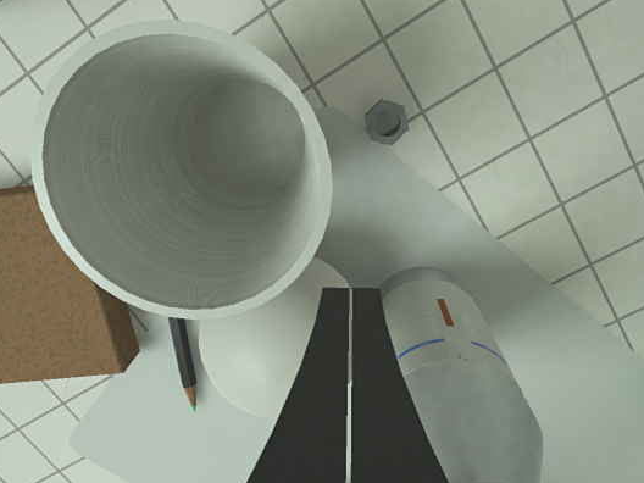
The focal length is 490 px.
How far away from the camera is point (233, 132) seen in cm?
20.5

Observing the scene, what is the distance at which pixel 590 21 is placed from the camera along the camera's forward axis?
7.39 inches

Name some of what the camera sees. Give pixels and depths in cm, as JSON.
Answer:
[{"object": "bottle", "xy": [466, 400], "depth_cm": 13.6}, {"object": "ball", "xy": [267, 343], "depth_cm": 16.9}, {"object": "cup", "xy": [181, 168], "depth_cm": 19.5}, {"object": "nut", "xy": [394, 134], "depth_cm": 19.7}]

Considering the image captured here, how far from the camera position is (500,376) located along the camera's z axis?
0.148m

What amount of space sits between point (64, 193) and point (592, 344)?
0.231m

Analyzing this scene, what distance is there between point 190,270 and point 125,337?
0.330 ft

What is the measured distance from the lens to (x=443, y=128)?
0.204m

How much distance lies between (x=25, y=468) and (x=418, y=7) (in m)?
0.310

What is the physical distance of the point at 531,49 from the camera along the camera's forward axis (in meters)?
0.192

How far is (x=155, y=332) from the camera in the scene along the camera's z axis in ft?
0.799

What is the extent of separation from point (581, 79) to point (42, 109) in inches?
7.48

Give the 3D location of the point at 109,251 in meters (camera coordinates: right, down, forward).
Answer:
(-0.061, 0.003, 0.142)

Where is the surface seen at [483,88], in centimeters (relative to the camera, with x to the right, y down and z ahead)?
(6.6, -6.2, 19.8)

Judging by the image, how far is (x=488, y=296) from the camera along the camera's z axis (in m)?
0.227

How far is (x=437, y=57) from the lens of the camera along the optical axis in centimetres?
19.5
